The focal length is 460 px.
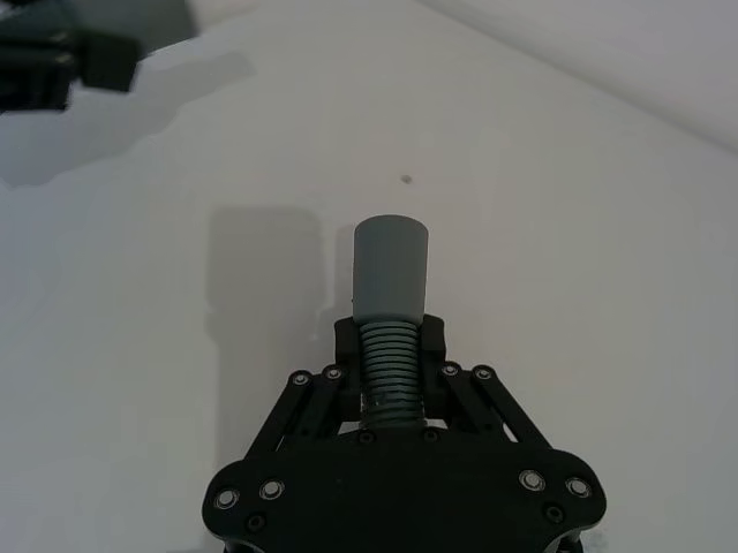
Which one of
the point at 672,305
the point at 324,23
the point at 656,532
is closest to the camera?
the point at 656,532

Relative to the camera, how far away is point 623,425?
7.97 inches

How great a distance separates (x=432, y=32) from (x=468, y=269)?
199 mm

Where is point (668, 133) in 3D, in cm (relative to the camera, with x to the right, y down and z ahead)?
(20.3, -9.8, 30.7)

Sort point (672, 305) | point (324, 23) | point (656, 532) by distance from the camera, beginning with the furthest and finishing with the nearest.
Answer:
point (324, 23) > point (672, 305) > point (656, 532)

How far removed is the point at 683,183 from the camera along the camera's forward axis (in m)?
0.288

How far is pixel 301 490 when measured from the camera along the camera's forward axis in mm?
101

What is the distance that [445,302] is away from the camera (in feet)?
0.725

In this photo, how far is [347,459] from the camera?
0.355 ft

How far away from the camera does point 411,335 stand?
0.532ft

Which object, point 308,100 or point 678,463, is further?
point 308,100

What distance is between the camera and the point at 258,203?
0.771 ft

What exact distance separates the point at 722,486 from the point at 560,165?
0.187 metres

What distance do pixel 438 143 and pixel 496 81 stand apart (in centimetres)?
7.8

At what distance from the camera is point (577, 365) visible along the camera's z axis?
21.3 cm

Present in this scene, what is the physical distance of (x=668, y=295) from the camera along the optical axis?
24.3 centimetres

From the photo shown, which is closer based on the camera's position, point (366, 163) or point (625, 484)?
point (625, 484)

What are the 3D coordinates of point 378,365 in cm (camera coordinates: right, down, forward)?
(0.3, 3.1, 15.7)

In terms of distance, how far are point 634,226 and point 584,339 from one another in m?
0.091

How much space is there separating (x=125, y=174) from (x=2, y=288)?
7.5cm

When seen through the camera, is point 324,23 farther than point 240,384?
Yes

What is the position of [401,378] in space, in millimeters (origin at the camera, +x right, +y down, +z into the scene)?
(10, 35, 155)

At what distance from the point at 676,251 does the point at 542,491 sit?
0.729ft
